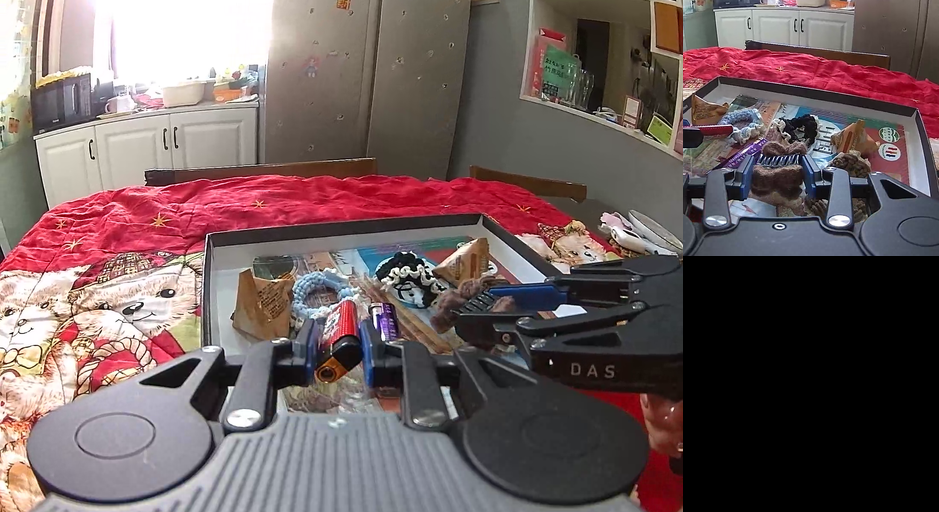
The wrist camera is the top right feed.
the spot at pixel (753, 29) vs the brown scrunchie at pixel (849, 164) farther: spot at pixel (753, 29)
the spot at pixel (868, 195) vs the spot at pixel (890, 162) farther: spot at pixel (890, 162)
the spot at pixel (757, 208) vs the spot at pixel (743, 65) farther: spot at pixel (743, 65)
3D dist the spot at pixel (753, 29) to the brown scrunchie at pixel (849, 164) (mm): 1838
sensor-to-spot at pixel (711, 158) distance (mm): 222
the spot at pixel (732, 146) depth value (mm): 241
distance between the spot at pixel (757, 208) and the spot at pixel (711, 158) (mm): 88
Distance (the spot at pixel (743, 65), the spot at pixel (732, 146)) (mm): 266
